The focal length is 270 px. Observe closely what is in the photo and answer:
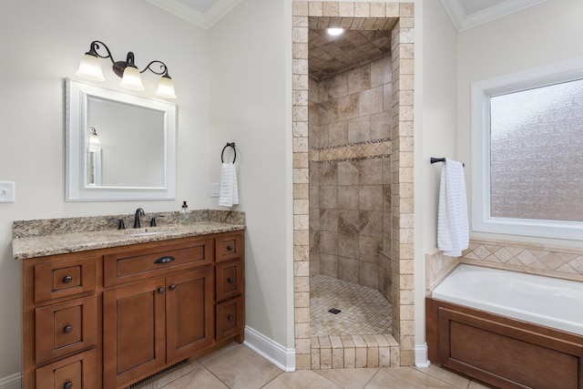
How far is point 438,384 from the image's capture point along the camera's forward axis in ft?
5.23

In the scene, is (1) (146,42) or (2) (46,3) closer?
(2) (46,3)

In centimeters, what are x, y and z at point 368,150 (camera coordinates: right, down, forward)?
(84, -48, 289)

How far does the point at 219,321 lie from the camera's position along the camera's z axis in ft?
6.11

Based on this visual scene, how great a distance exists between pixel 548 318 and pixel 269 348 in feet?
5.39

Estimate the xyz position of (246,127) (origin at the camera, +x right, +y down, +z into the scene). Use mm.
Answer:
(-342, -511, 2014)

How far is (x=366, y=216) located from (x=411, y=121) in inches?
55.5

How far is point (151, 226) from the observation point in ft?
6.60

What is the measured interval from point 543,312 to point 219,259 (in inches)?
85.6

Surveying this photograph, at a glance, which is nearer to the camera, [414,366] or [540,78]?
[414,366]

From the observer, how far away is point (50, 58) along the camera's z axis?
5.34 feet

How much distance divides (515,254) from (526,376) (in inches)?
40.8

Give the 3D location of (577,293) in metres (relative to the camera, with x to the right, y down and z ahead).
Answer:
(1.96, 0.68, 1.83)

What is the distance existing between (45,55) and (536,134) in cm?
356

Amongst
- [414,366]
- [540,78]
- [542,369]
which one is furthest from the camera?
[540,78]

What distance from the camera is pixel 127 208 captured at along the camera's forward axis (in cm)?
195

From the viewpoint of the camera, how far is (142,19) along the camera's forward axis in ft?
6.64

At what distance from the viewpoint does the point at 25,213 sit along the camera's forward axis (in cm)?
155

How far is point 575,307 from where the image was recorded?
1.73m

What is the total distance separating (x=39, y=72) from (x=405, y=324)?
2776mm

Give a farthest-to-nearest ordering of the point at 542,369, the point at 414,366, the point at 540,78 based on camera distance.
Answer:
1. the point at 540,78
2. the point at 414,366
3. the point at 542,369

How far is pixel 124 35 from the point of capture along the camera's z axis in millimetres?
1930
